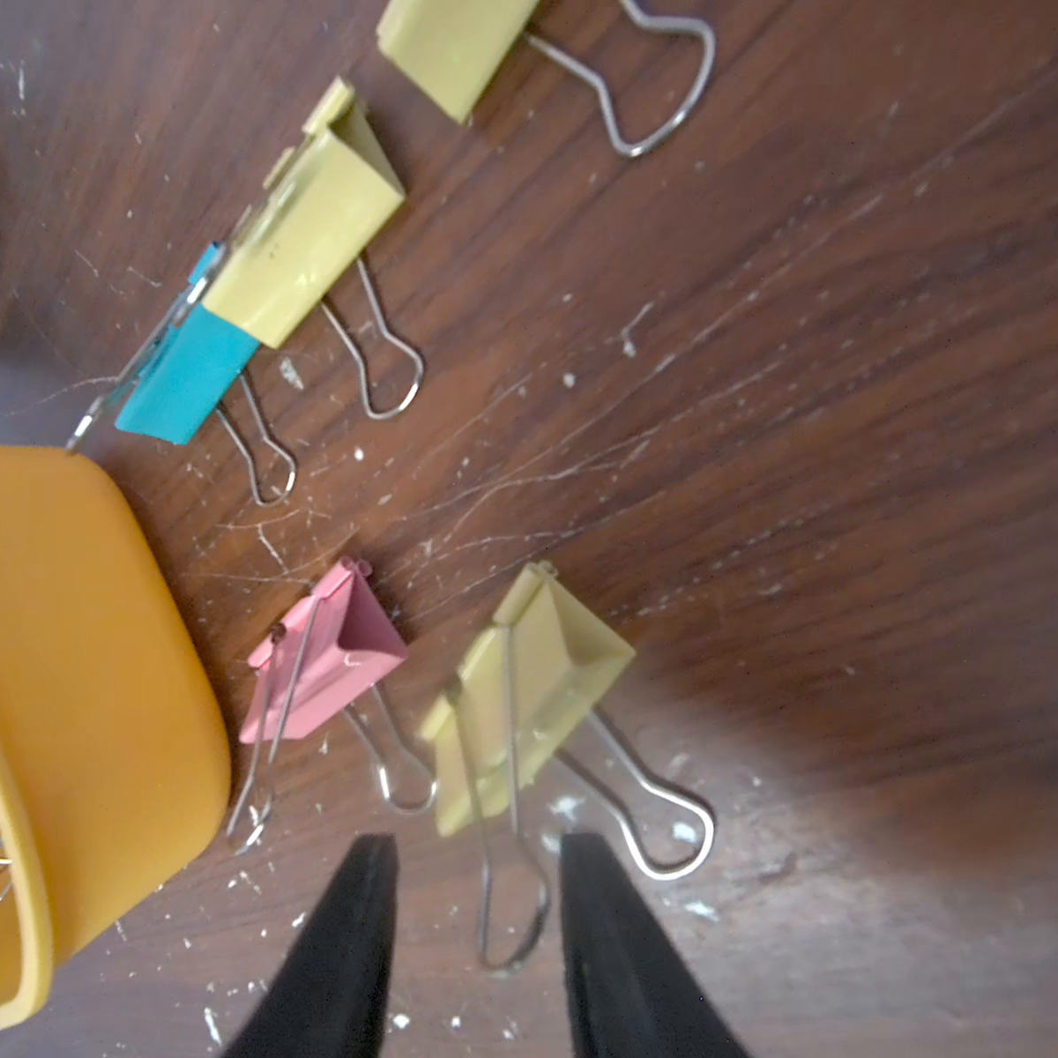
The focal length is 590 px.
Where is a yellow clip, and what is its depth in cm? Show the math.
Pixel: (332, 185)
Opposite edges: (238, 326), (373, 133)
Span in pixels = √((373 - 238)² + (326 - 133)²) = 236 px
True span ≈ 5.2 cm
Distance from the camera = focal length × true span / span in pixels = 590 × 5.2 / 236 = 13.0 cm
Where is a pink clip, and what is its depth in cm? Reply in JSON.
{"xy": [356, 648], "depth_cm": 14.2}
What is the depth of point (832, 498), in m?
0.095
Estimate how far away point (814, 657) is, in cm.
9.9
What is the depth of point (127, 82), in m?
0.179
